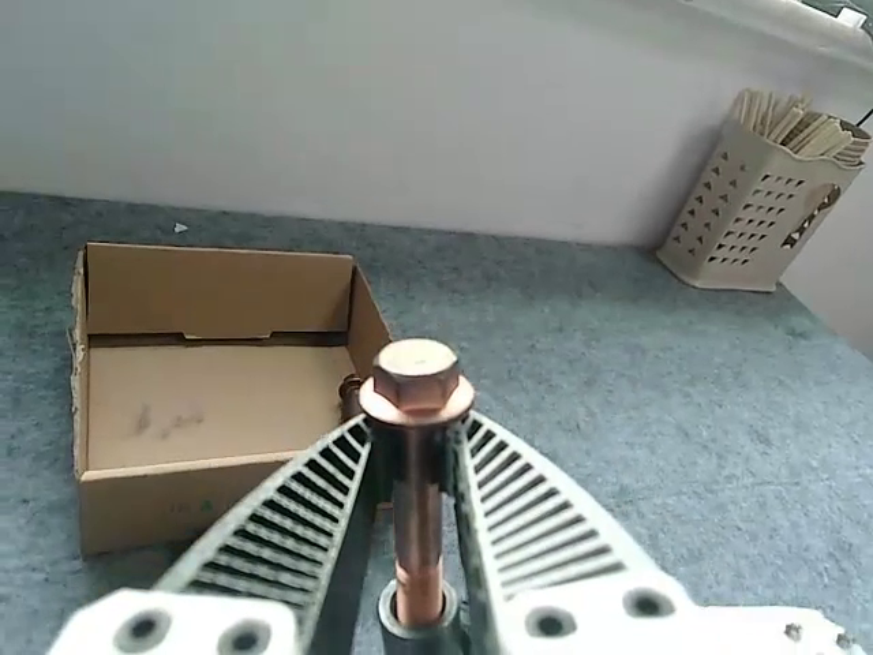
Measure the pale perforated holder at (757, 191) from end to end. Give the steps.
Physical span ≈ 14.9 cm
Edge pixels: (717, 287), (791, 153)
Apparent span = √((791 - 717)² + (287 - 153)²) = 153 px
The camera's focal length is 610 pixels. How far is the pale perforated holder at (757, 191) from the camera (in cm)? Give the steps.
Distance from the camera = focal length · physical span / apparent span = 610 · 14.9 / 153 = 59.4 cm
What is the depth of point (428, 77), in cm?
47.8
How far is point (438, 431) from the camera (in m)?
0.11
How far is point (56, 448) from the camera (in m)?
0.29
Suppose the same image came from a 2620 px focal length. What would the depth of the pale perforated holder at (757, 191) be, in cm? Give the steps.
Distance from the camera = focal length · physical span / apparent span = 2620 · 14.9 / 153 = 255.2 cm
